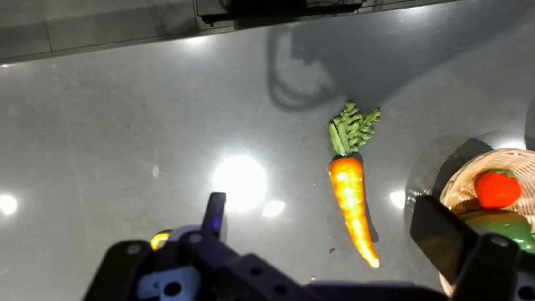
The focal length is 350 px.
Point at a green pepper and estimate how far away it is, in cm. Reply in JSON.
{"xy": [504, 222], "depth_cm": 38.8}
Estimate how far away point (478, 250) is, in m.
0.110
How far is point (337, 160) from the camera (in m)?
0.443
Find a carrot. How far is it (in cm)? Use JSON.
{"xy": [350, 129], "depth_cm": 44.2}
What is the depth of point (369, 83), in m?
0.445
